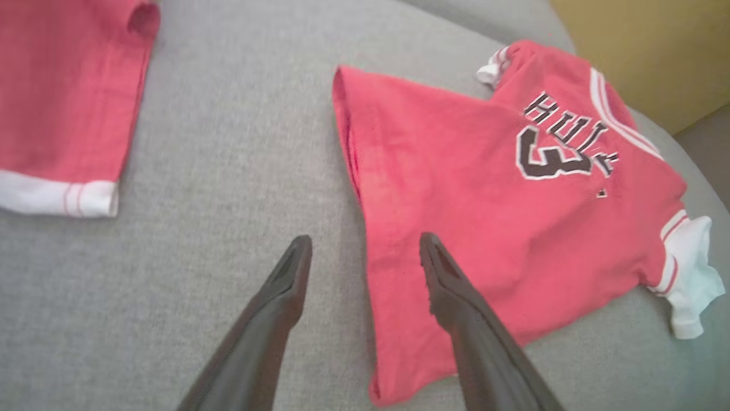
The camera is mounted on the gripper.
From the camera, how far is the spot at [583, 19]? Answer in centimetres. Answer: 73.2 centimeters.
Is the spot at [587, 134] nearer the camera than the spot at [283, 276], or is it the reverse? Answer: The spot at [283, 276].
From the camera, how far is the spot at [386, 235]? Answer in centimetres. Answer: 13.9 centimeters.
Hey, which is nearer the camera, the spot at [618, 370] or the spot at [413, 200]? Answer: The spot at [413, 200].
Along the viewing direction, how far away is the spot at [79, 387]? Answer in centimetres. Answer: 10.4 centimeters.
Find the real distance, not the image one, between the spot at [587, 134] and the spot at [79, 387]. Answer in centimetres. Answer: 41.2 centimeters.
